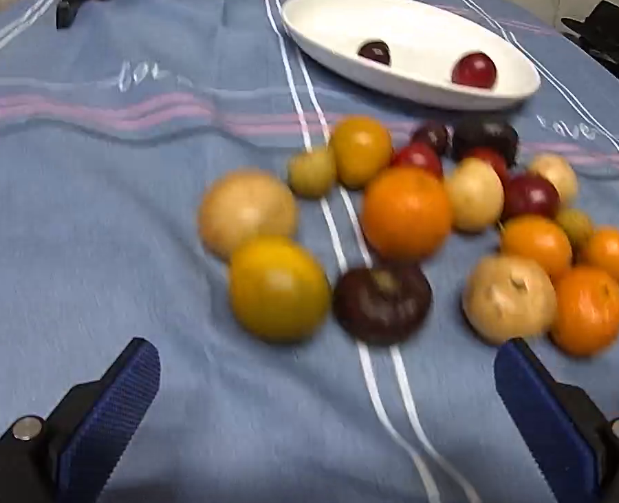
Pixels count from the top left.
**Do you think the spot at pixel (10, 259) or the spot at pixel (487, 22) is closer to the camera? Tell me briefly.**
Closer: the spot at pixel (10, 259)

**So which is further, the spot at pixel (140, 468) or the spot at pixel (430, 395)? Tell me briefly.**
The spot at pixel (430, 395), I'd say.

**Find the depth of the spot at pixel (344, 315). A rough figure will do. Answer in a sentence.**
I'd estimate 17 centimeters.

